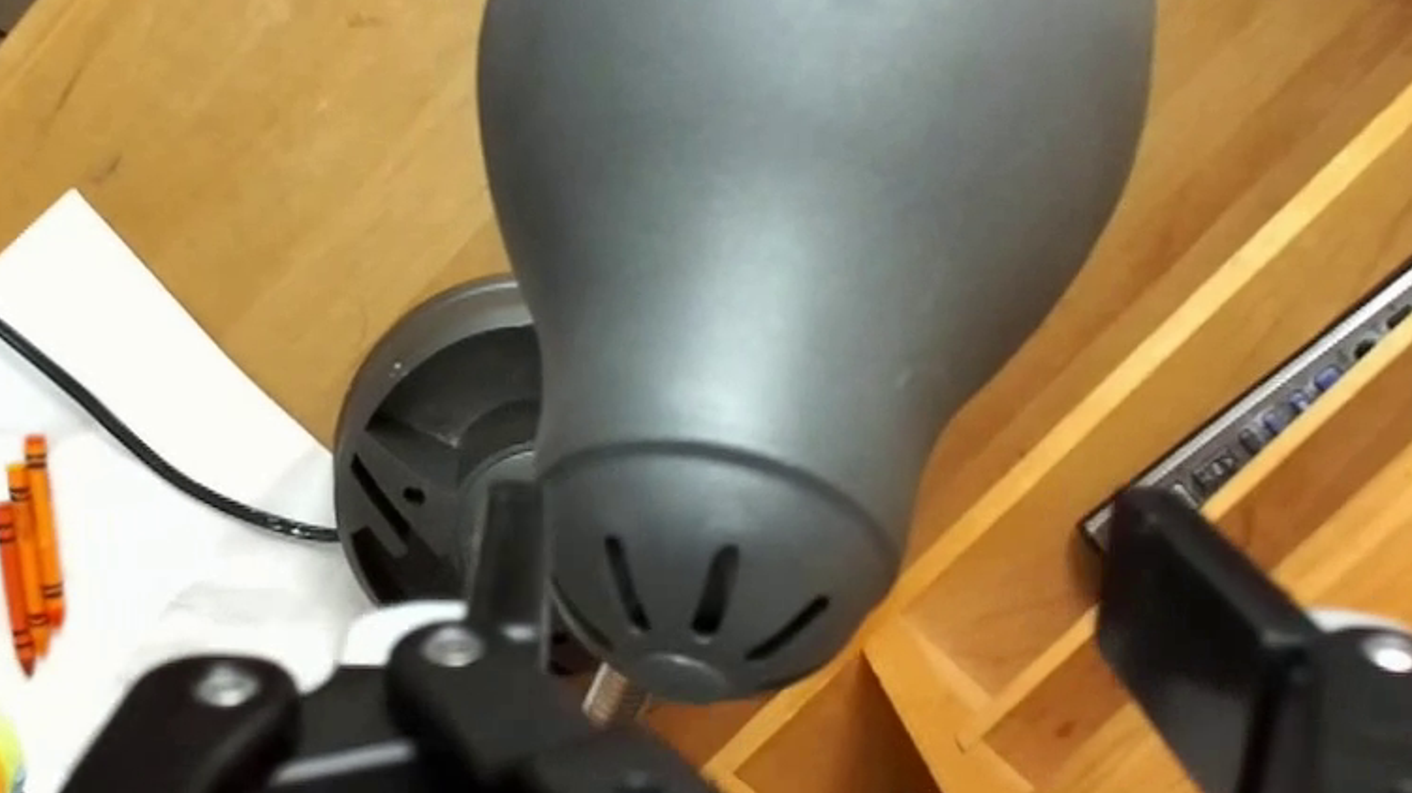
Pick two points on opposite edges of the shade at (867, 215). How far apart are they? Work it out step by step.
Real size ≈ 10.1 cm
Opposite edges: (497, 215), (1110, 215)
Apparent size = 1110 - 497 = 613 px
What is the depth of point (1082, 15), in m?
0.210
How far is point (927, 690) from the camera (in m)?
0.422
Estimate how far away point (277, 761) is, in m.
0.110
